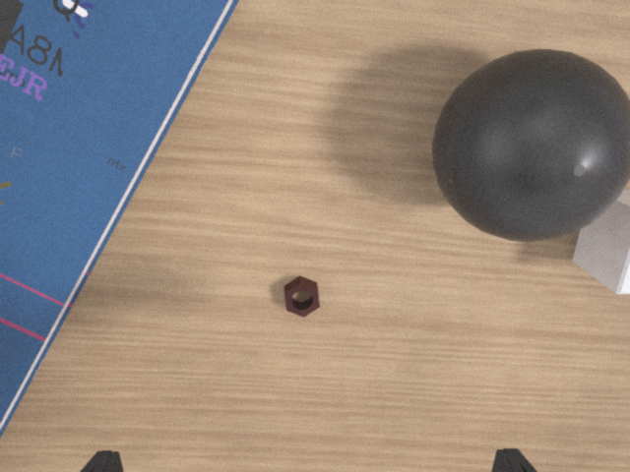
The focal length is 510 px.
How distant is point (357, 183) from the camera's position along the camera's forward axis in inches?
7.24

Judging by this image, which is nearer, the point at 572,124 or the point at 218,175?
the point at 572,124

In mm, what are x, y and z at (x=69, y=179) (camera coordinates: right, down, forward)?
(-74, -17, 152)

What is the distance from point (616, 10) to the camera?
168 mm

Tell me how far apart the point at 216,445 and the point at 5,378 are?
9.0 cm

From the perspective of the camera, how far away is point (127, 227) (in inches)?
7.26

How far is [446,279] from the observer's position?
0.200 metres

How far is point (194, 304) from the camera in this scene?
0.647 ft

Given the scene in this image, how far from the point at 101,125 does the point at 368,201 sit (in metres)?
0.093

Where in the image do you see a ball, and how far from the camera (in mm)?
[534, 145], 127 mm

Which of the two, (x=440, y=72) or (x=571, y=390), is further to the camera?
(x=571, y=390)

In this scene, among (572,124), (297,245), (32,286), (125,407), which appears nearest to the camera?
(572,124)

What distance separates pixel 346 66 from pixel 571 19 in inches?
3.00

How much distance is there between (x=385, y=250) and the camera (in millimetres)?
194

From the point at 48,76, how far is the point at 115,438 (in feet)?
0.499

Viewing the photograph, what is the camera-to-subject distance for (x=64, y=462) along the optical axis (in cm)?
22.1

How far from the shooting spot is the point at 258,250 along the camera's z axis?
0.626ft

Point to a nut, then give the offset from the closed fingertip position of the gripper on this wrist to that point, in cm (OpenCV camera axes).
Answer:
(305, 305), offset (-0.2, -2.3, 8.7)

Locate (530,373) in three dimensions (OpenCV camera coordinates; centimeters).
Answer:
(9.3, 5.9, 21.9)
